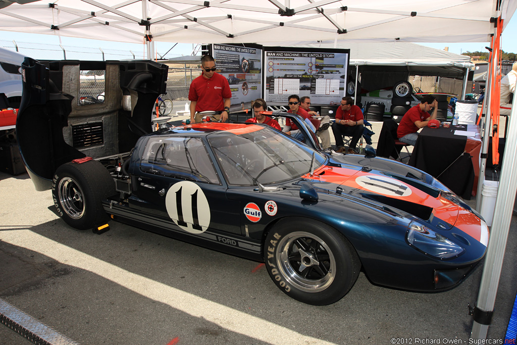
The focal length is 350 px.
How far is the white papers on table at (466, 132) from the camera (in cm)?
570.3
